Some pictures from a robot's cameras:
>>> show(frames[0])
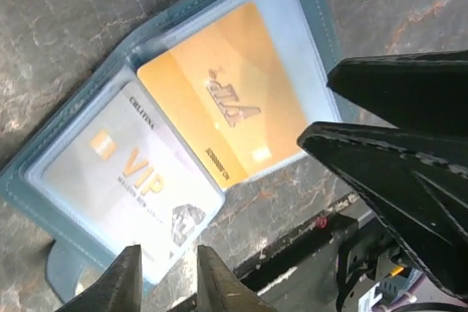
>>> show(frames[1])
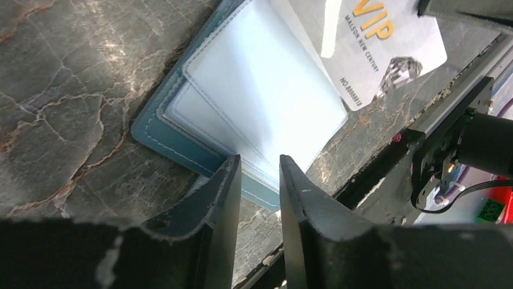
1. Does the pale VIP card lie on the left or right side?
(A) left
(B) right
(B) right
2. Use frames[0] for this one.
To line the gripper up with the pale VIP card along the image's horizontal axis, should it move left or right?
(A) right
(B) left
(B) left
